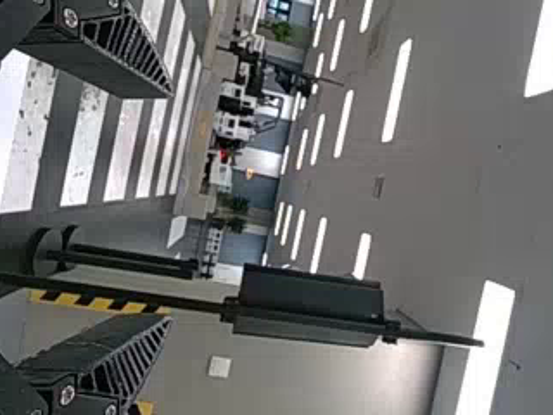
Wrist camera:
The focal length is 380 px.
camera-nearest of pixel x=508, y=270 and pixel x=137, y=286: pixel x=508, y=270
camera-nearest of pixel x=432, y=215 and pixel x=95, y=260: pixel x=95, y=260
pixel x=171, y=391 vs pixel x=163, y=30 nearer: pixel x=171, y=391
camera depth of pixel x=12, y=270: 2.06m
